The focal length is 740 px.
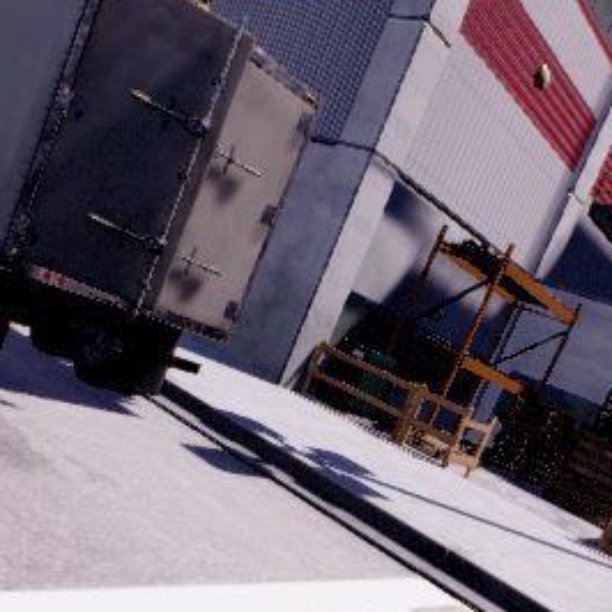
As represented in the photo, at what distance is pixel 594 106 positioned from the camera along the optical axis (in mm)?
20706

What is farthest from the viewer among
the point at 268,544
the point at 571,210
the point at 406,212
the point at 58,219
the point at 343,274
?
the point at 571,210

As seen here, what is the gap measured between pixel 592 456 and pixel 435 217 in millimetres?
6559

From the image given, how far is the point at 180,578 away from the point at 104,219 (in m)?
3.62

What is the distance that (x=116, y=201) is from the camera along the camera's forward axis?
696 cm

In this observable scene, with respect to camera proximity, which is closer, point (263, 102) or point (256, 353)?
point (263, 102)

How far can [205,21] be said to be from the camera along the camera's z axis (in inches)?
277

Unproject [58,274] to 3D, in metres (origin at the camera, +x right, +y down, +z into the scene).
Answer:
(-2.26, -0.21, 7.12)

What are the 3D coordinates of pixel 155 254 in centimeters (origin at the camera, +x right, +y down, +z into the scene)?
(-135, -40, 698)

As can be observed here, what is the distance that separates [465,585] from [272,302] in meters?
9.96

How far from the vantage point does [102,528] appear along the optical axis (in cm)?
478

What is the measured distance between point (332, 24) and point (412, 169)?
3478mm

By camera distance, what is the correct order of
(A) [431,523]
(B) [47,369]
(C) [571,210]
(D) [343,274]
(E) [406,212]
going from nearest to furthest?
1. (A) [431,523]
2. (B) [47,369]
3. (D) [343,274]
4. (E) [406,212]
5. (C) [571,210]

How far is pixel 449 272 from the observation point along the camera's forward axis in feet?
60.0

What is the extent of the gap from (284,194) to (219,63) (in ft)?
5.96

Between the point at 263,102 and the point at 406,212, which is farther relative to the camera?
the point at 406,212

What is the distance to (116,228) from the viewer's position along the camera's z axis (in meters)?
6.91

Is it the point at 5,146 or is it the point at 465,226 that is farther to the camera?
the point at 465,226

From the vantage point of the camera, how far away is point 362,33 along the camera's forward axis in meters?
16.3

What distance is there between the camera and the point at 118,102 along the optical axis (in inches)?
272

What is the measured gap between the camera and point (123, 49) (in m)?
6.88

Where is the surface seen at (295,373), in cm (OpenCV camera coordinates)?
(-18, 149, 1518)

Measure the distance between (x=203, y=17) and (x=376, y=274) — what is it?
32.3ft
